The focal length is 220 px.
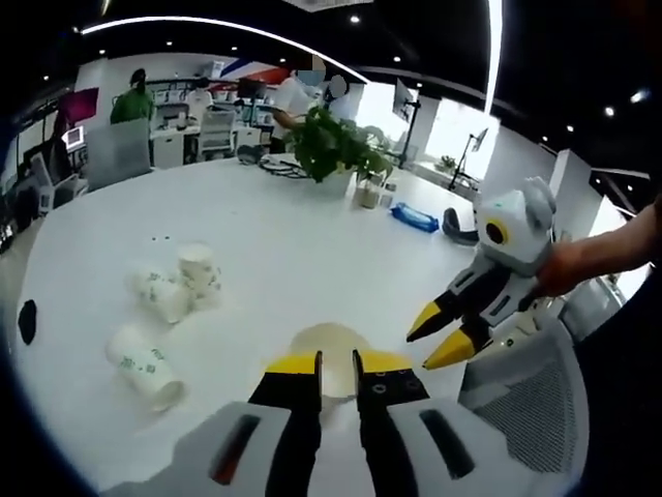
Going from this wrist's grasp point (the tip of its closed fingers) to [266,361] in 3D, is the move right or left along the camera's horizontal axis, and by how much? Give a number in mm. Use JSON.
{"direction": "left", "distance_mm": 86}

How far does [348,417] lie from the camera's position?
19.8cm

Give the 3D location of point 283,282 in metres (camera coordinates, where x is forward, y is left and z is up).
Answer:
(0.368, 0.091, -0.061)

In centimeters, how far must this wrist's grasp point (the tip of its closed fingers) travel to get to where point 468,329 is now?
12.7

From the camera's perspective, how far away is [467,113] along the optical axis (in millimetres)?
3847

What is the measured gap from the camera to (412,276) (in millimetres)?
468

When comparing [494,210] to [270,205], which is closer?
[494,210]

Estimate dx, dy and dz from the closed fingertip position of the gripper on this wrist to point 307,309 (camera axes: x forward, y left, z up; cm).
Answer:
(20.7, 4.3, -4.7)

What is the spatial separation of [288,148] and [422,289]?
50.40 inches

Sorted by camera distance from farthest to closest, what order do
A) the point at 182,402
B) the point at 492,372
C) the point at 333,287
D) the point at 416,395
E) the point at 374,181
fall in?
the point at 374,181, the point at 333,287, the point at 492,372, the point at 182,402, the point at 416,395

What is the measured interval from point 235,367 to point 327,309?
0.171 meters

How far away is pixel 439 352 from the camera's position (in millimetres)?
160

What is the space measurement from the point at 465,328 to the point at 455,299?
1.73 inches

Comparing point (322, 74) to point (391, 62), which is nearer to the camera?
point (322, 74)

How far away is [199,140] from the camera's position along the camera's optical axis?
206.7 cm

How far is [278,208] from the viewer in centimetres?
60.0

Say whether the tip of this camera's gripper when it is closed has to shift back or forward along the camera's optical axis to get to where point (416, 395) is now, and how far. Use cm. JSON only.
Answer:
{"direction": "back", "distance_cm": 6.2}

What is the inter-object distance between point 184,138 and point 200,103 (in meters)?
1.207

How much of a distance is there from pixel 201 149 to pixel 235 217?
8.049ft

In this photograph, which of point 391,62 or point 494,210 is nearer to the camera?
point 494,210

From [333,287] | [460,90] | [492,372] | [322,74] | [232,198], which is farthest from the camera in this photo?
[460,90]

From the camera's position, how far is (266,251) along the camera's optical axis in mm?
427

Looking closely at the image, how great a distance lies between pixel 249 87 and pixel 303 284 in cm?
393.7

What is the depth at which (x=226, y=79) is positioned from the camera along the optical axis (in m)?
3.287

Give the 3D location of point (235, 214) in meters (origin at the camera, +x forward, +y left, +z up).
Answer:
(0.519, 0.262, 0.083)

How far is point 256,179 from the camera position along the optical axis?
769 mm

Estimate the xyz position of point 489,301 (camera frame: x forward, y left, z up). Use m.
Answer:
(0.164, -0.144, -0.051)
